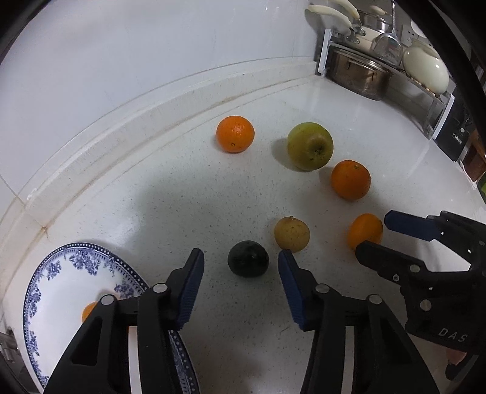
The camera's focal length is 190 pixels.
Query: To crop the green apple out of the photo while keeping the yellowish fruit at pixel (292, 234), which edge should you trim from: bottom or top?
Result: top
Query: If the screen darkens row by row starting at the top, which of the green apple or the yellowish fruit at pixel (292, 234) goes dark first?
Result: the green apple
Query: Suppose someone pokes the steel pot at pixel (358, 75) so it slides left in the picture; does it go away from the centre or toward the centre of the frame?
Result: toward the centre
